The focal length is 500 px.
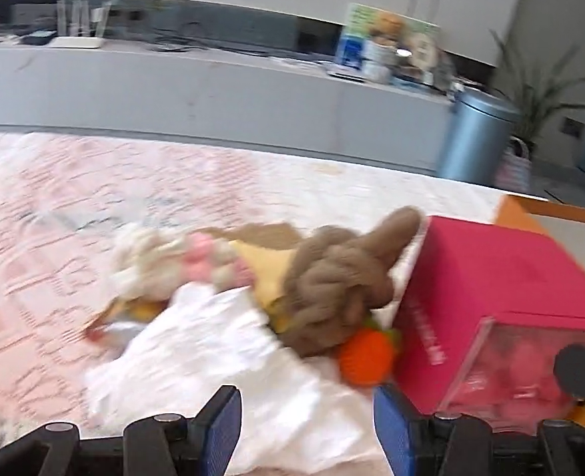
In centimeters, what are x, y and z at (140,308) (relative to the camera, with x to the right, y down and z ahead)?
(-9.8, 4.4, 30.9)

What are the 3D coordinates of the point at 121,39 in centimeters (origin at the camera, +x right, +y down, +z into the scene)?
(-66.7, -78.2, 176.2)

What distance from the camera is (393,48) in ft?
6.146

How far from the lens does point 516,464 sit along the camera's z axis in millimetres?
84

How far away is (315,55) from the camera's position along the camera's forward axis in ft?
6.542

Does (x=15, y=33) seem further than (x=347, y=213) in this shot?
Yes

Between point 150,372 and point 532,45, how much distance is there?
2.386 metres

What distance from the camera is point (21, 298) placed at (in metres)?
0.348

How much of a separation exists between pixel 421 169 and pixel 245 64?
2.765 ft

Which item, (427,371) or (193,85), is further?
(193,85)

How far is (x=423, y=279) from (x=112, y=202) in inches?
13.10

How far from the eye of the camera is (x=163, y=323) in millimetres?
261

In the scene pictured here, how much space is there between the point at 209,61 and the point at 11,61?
75.5cm

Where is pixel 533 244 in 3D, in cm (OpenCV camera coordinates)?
(17.5, 0.3, 33.3)

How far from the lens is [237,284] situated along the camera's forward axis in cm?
30.4

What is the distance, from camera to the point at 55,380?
29.1 centimetres

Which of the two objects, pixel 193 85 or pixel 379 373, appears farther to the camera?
pixel 193 85

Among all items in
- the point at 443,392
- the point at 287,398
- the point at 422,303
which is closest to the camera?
the point at 287,398

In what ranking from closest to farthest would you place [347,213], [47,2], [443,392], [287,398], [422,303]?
[287,398]
[443,392]
[422,303]
[347,213]
[47,2]

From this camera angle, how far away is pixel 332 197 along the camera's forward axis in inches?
23.93

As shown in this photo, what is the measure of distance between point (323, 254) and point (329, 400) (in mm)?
86

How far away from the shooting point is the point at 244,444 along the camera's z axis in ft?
0.774
